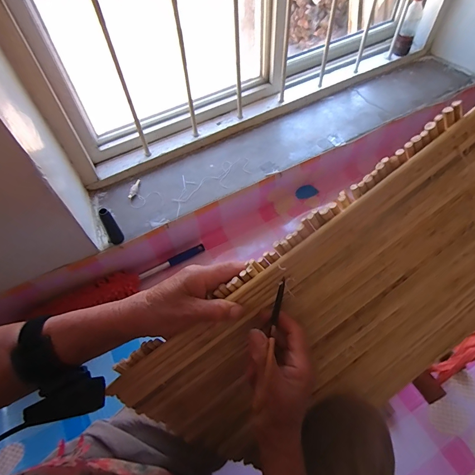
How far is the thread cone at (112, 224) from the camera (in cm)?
86.5
